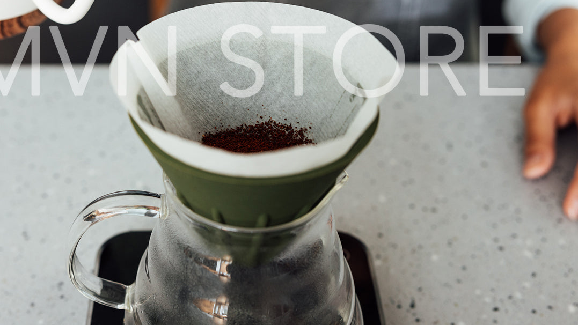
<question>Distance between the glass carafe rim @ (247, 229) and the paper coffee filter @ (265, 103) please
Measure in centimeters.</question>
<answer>About 7.9 cm.</answer>
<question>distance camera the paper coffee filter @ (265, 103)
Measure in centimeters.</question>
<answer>About 43.2 cm.</answer>
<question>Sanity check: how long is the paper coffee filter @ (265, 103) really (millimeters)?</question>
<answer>About 127 mm.</answer>
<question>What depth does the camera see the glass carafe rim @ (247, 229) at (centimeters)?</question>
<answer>About 37.3 cm.</answer>
